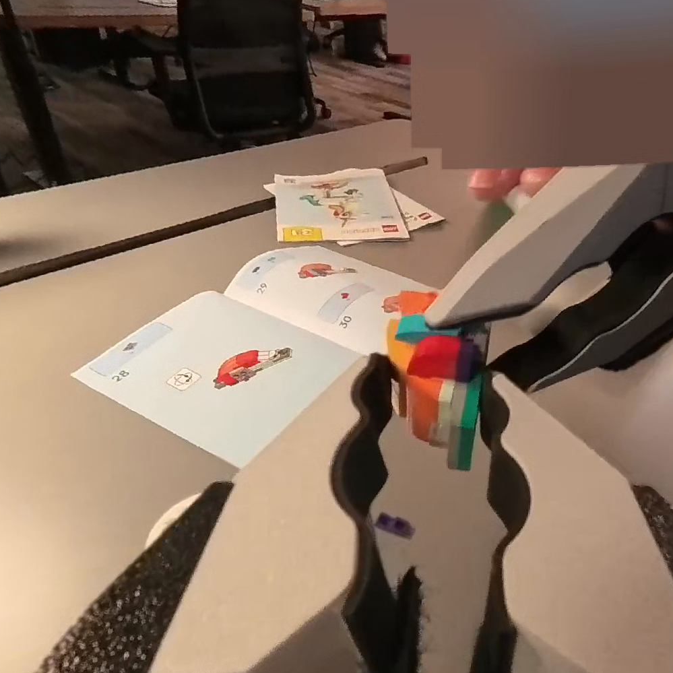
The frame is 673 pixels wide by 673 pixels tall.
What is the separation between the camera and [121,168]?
3.043 metres

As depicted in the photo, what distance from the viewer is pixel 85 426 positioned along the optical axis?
0.342m

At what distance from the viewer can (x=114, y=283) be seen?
0.483 meters

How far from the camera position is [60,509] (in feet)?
0.946

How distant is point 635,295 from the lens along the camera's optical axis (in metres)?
0.170

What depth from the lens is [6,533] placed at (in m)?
0.278

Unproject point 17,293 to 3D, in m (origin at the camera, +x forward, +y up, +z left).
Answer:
(0.471, 0.023, 0.230)

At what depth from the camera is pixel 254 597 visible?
7.2cm

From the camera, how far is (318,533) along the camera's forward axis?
0.267ft

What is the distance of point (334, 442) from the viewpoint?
103mm

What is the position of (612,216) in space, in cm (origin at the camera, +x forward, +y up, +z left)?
(13.6, 3.0, -7.2)

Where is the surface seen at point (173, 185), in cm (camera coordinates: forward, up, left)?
(67.3, 15.2, 16.4)
